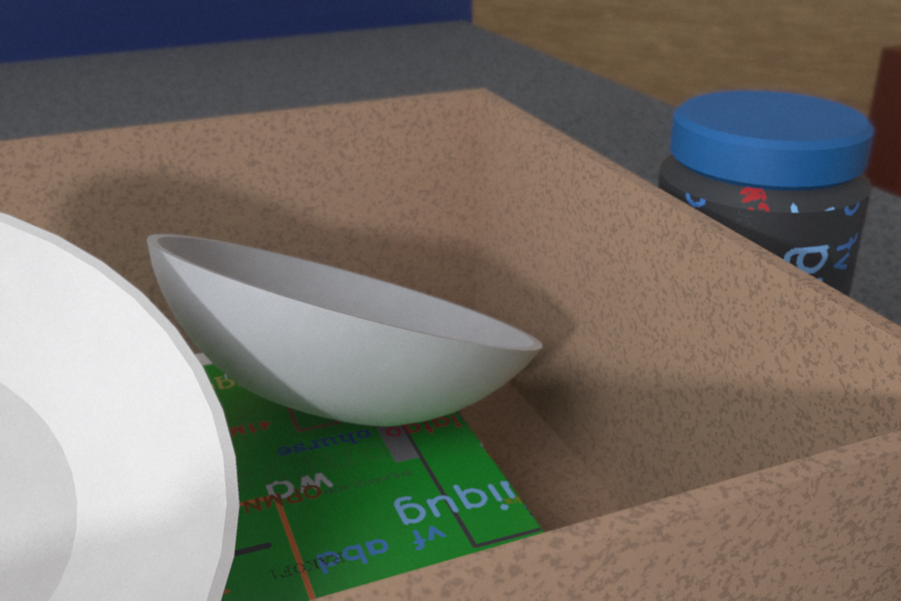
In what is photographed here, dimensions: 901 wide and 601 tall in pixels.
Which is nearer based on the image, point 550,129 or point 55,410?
point 55,410

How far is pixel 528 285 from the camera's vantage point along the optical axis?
1.265ft

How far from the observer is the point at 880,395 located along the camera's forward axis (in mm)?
221

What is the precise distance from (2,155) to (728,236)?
243mm

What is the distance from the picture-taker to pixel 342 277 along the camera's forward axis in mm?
378

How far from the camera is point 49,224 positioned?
0.353 meters

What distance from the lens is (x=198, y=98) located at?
0.836 meters

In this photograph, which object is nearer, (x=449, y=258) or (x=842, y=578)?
(x=842, y=578)

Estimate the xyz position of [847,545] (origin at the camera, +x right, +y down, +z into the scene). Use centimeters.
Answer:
(7.4, 4.6, 18.3)

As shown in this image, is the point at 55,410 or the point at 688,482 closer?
the point at 55,410

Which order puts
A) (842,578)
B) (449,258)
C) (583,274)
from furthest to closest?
(449,258) > (583,274) > (842,578)

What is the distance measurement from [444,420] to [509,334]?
0.038m

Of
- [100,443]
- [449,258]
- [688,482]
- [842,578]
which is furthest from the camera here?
[449,258]

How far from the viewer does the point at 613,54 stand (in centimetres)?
339.2

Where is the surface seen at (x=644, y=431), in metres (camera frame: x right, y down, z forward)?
(0.064, 0.043, 0.322)

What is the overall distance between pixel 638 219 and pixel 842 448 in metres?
0.136

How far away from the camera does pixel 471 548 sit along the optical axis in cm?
27.5

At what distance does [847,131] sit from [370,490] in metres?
0.177

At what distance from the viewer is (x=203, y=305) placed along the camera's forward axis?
27.0 cm

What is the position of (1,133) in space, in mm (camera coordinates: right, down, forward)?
(-343, -128, 748)

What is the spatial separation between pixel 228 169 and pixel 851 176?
218 mm

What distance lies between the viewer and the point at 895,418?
21.8 centimetres

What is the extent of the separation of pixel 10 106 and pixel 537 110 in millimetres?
437
